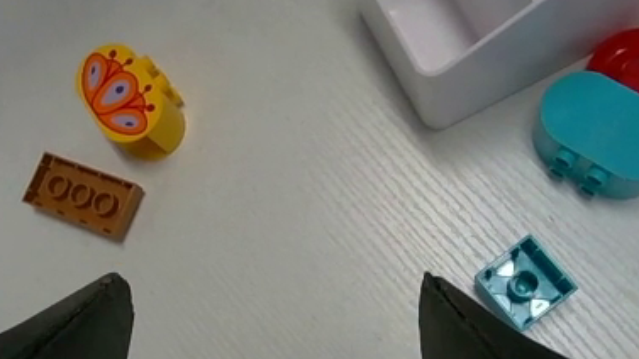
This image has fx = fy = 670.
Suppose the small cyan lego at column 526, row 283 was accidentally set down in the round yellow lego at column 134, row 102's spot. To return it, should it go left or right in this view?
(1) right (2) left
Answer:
1
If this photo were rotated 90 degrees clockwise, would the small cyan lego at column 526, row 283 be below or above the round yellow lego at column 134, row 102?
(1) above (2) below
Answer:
2
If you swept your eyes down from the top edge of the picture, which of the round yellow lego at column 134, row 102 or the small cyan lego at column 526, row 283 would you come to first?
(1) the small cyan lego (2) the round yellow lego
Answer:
2
